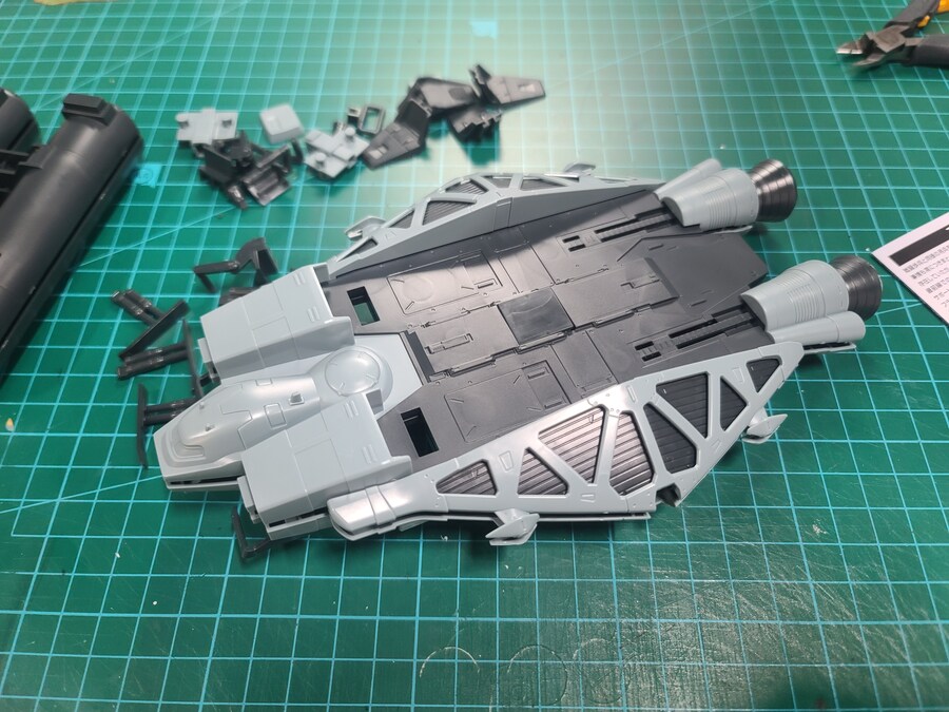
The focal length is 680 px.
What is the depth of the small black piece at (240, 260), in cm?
22.1
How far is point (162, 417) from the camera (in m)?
0.19
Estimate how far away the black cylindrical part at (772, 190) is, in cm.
22.4
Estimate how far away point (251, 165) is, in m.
0.24
